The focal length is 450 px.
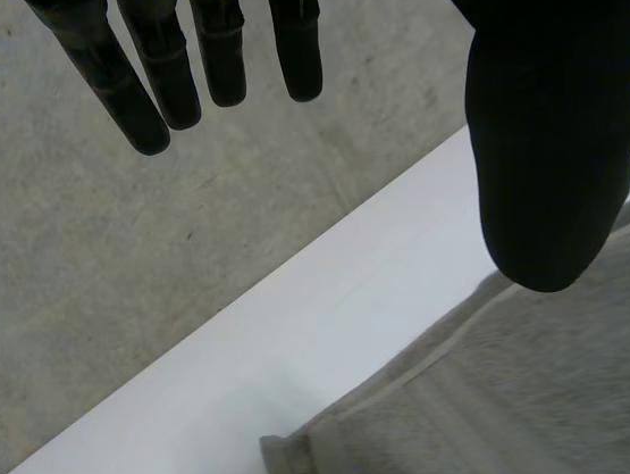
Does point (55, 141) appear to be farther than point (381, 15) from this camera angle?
No

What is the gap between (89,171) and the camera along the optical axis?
474 millimetres

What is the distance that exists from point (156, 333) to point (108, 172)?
0.197 m

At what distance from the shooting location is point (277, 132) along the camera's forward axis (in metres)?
0.573

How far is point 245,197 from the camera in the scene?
22.19 inches

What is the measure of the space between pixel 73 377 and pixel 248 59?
42.6cm

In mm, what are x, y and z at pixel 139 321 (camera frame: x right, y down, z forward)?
(-207, 99, 519)

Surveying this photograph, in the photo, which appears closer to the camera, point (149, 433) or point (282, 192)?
point (149, 433)

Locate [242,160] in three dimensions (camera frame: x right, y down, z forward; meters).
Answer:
(-0.091, -0.096, 0.556)

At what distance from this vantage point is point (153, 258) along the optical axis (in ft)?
1.701

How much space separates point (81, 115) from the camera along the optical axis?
46.4cm

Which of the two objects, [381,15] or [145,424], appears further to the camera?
[381,15]

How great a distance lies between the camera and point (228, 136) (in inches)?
21.39

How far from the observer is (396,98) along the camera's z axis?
653 millimetres

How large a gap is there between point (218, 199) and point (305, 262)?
134mm

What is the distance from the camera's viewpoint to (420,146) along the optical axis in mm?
682

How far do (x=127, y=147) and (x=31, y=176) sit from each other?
10.2 cm

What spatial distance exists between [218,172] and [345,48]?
0.249 metres

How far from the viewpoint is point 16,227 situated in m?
0.450

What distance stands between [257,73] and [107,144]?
0.658 feet

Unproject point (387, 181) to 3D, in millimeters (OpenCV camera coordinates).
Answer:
(107, -82, 660)
